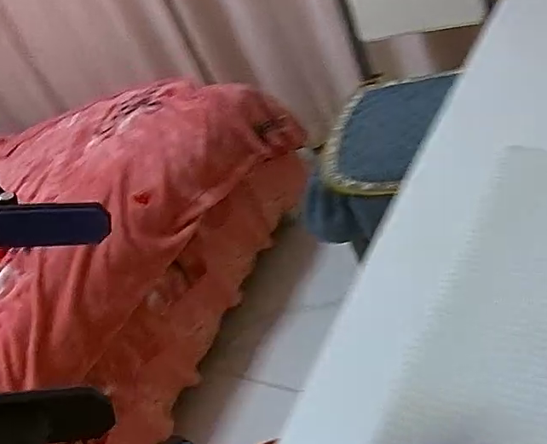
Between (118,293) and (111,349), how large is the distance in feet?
0.41

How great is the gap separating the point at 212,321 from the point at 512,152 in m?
1.06

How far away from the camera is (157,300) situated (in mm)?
1197

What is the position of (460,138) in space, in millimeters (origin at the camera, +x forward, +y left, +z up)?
(462, -169, 80)

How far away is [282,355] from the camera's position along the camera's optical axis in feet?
4.26

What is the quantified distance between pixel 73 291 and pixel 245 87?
2.387 ft

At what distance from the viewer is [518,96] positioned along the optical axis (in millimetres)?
474

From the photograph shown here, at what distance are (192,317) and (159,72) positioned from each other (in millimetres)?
1079

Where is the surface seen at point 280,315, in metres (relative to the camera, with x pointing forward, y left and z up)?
(1.404, -0.017, -0.250)

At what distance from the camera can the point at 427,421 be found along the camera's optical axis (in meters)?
0.28

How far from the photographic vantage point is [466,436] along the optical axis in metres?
0.26

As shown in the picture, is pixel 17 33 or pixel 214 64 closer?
pixel 214 64

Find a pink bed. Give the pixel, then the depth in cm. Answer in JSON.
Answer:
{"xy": [106, 264], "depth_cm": 108.5}

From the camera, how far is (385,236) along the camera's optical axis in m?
0.41

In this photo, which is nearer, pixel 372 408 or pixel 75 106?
pixel 372 408

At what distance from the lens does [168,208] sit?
3.959 feet

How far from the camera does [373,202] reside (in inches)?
40.12

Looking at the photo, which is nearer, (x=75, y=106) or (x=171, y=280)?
(x=171, y=280)
